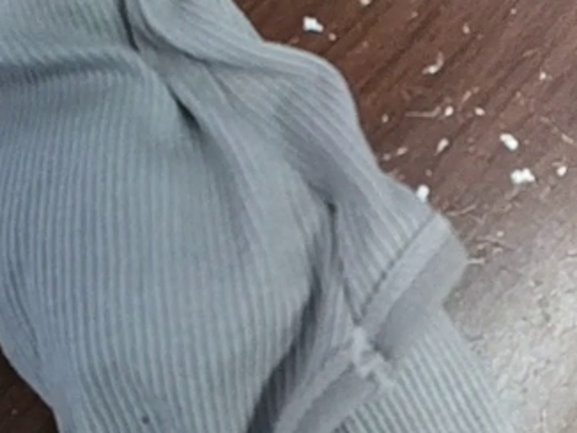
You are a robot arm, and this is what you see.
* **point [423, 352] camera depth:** 4.2 inches
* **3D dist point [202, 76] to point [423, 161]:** 2.0 inches
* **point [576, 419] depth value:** 4.7 inches
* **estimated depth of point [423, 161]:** 5.0 inches
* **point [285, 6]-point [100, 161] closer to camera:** point [100, 161]
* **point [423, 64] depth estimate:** 5.1 inches
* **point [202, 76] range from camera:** 4.1 inches
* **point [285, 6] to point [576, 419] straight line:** 4.5 inches
